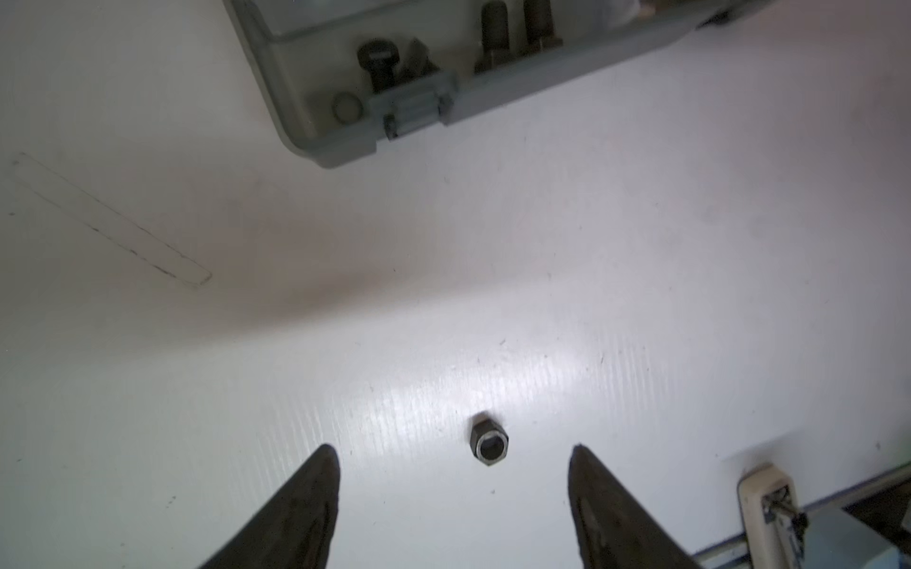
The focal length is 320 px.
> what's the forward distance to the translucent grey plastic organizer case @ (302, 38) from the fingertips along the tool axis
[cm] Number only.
12.9
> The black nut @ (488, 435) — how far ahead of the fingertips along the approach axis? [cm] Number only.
6.6
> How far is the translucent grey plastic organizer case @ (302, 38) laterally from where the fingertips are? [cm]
left by 7.5
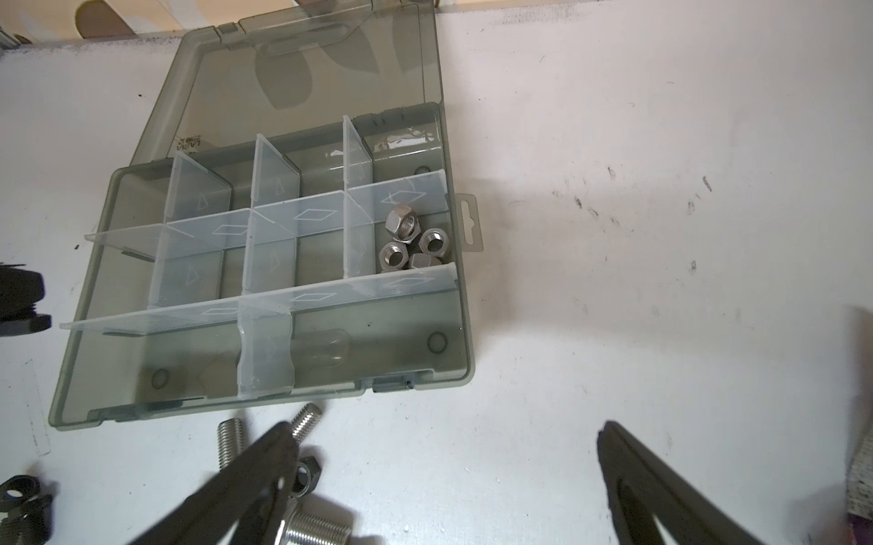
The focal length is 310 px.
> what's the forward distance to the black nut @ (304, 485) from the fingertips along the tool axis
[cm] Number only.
7.0
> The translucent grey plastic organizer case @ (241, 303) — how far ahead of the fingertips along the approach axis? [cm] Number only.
11.1
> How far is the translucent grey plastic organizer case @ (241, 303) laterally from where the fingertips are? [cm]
left by 13.5
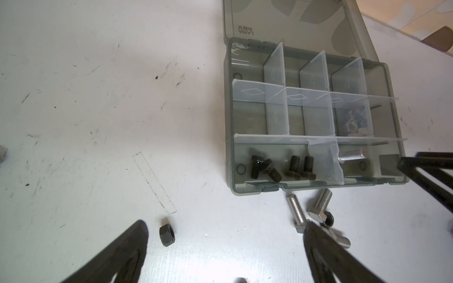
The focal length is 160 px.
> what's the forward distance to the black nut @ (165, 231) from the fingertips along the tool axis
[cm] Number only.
6.2
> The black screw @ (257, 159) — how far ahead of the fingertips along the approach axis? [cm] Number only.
13.6
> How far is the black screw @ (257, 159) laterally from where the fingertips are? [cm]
right by 4.6
